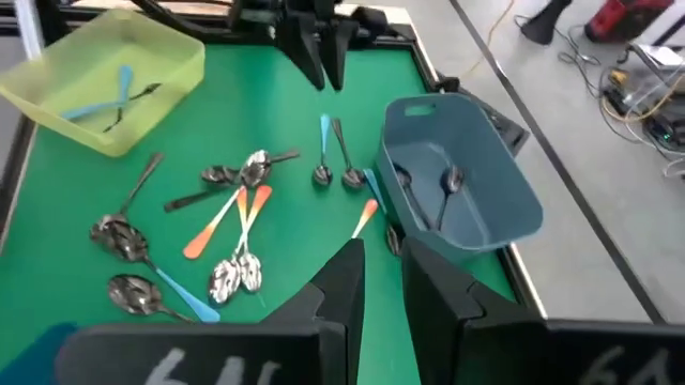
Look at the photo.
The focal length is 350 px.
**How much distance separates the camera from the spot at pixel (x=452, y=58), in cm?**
236.3cm

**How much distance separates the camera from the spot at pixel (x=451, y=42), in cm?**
246.6cm

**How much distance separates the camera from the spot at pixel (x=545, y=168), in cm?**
197.8cm

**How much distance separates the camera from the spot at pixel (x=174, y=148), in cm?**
57.5cm

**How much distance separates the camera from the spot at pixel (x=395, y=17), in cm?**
87.7cm

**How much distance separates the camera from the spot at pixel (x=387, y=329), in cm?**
49.7cm

